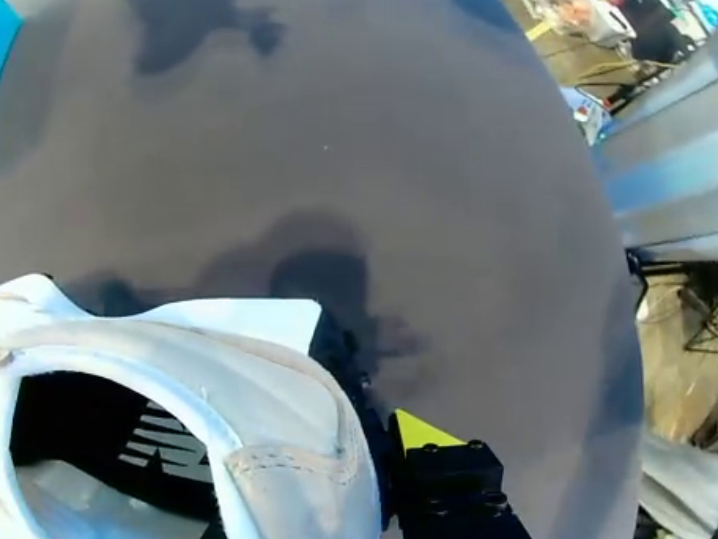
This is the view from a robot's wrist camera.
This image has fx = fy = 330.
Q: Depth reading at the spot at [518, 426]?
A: Maybe 8.6 inches.
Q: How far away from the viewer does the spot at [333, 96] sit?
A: It's 8.8 inches away.
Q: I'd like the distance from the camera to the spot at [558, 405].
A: The spot at [558, 405] sits about 8.9 inches away.
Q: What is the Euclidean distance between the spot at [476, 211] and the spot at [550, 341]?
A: Straight line: 4.6 inches.
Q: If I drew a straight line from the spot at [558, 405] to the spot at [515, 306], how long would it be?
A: Approximately 3.9 inches.
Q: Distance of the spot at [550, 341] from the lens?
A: That's 9.0 inches.
